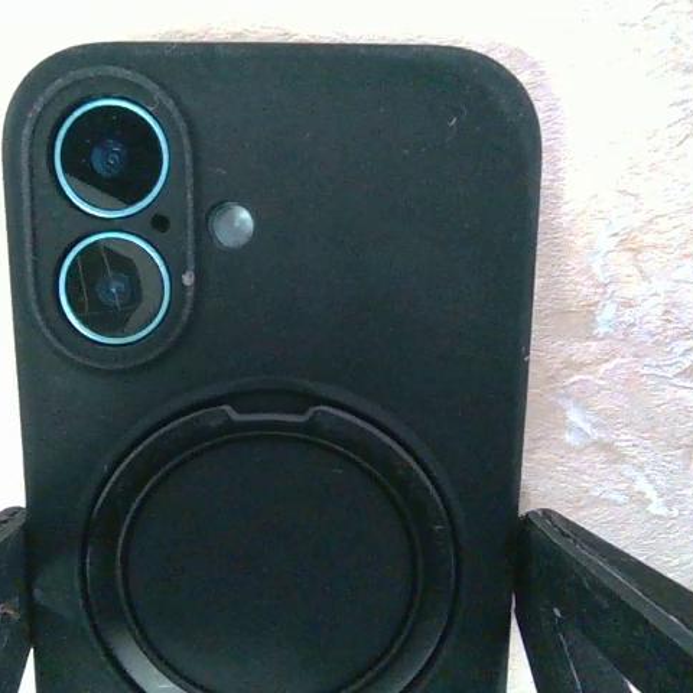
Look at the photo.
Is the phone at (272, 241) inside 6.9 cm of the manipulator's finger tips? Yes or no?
Yes.

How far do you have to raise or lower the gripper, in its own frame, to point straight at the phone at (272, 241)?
Up by 5.0 cm.

